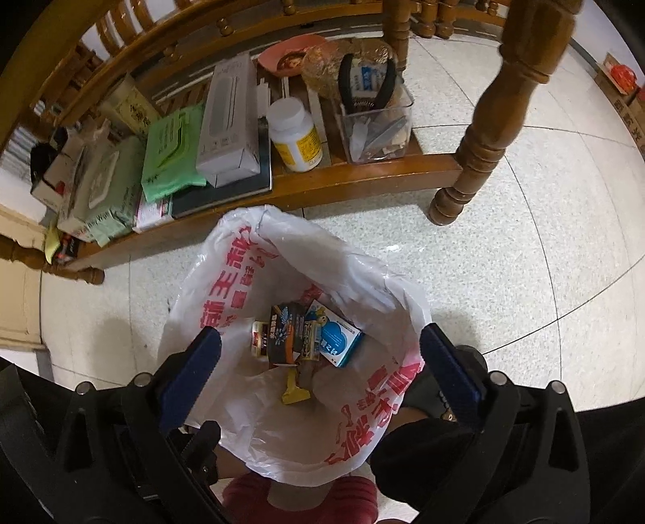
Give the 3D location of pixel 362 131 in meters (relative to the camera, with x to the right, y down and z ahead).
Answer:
(0.040, -0.129, 0.226)

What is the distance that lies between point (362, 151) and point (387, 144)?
0.03 meters

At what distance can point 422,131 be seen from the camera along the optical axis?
0.48m

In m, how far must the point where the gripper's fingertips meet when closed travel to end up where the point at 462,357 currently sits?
0.07

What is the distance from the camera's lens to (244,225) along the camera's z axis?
0.24m

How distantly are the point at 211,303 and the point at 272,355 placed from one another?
0.448 feet

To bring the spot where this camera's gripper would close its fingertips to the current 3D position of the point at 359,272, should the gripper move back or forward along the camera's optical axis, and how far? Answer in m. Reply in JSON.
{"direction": "forward", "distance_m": 0.074}

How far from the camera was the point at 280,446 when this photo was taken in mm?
199

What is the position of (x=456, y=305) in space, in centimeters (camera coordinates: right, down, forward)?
(23.7, 8.2, 39.0)

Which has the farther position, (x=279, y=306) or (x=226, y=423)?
(x=279, y=306)

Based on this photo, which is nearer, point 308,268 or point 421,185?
point 308,268

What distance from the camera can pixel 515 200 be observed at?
0.41 m

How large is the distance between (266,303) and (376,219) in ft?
0.80

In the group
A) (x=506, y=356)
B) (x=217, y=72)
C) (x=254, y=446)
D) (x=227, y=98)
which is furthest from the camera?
(x=506, y=356)

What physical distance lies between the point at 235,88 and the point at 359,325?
0.37m

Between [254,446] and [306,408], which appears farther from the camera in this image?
[306,408]

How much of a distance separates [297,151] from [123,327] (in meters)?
0.63

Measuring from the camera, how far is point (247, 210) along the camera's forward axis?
22.5 centimetres

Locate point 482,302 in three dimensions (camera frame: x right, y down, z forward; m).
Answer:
(0.293, 0.080, 0.382)

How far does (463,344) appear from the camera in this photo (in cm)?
37.2

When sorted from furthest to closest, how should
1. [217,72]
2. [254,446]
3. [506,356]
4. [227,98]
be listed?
[506,356]
[217,72]
[227,98]
[254,446]

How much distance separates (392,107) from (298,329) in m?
0.31

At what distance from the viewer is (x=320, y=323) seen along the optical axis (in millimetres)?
362

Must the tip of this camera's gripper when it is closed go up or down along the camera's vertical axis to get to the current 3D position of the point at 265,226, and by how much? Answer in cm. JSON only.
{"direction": "up", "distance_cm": 6.7}

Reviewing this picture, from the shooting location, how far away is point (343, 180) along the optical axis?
27.9cm

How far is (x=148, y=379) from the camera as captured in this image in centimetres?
6.4

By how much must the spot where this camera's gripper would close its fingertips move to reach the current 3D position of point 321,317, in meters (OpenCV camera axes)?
(-0.003, 0.052, 0.237)
